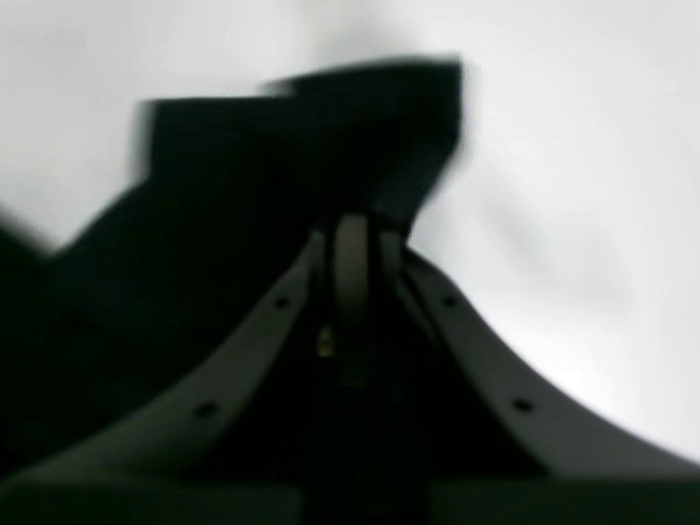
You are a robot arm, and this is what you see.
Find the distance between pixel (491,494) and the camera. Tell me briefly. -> Pixel (491,494) sits about 3.7 cm away.
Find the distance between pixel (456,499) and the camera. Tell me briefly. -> Pixel (456,499) sits about 3.7 cm away.
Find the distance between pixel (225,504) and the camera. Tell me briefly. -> Pixel (225,504) sits about 3.9 cm away.
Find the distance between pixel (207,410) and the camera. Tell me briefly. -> Pixel (207,410) sits about 6.0 cm away.
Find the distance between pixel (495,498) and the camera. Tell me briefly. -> Pixel (495,498) sits about 3.7 cm away.
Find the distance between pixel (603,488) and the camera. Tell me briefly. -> Pixel (603,488) sits about 3.7 cm away.
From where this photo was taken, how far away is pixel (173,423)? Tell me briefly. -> 5.6 cm from the camera.
